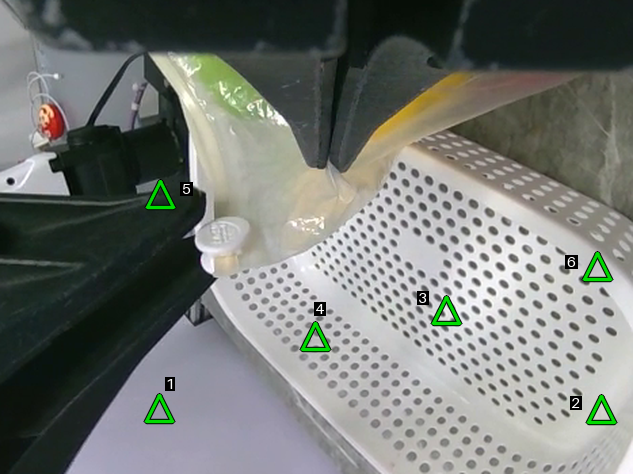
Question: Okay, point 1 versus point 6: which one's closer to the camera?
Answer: Point 6, it seems.

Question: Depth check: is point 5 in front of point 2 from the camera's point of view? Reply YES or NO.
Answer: YES

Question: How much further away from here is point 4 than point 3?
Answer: Just about 0.069m.

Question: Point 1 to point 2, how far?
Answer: I get 0.537m.

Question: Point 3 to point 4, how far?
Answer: Estimated: 0.123m.

